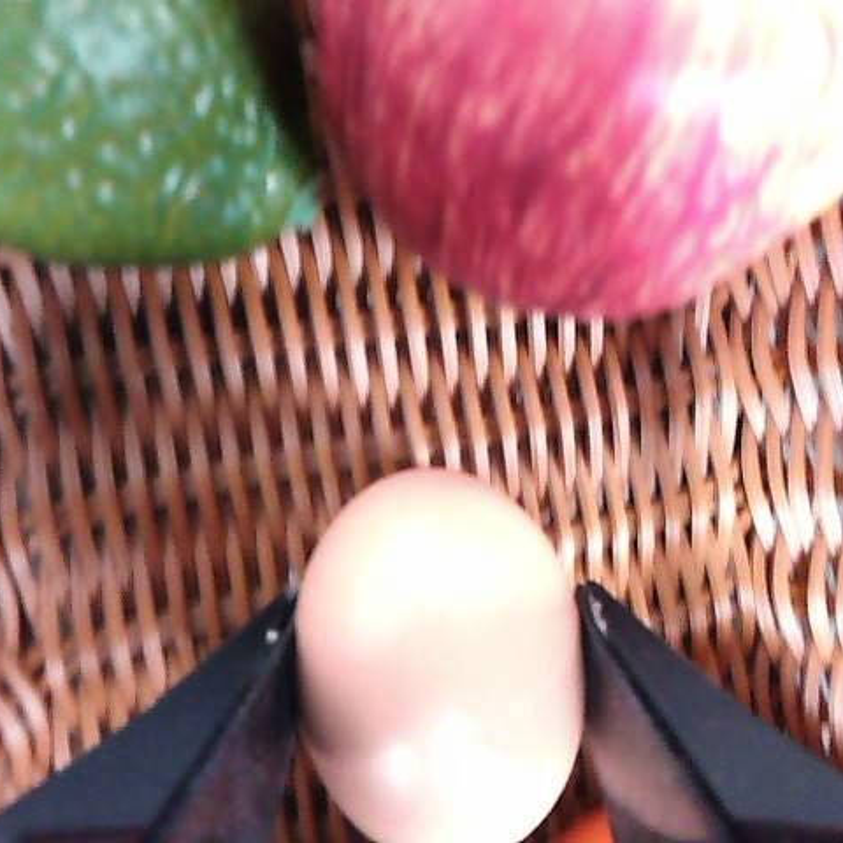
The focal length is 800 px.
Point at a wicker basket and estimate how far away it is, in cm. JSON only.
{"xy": [115, 455], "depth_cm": 13.4}
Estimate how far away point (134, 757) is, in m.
0.079
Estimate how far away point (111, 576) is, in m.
0.136
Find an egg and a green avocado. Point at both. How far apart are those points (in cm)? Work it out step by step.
Egg: at (438, 631), depth ~ 10.2 cm
Green avocado: at (71, 130), depth ~ 8.6 cm
Gap across the image ~ 7.0 cm
Depth gap = 10.2 - 8.6 = 1.6 cm
Distance = sqrt(gap across the image**2 + depth gap**2) = sqrt(7.0**2 + 1.6**2) = 7.2 cm
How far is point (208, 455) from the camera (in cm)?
13.6
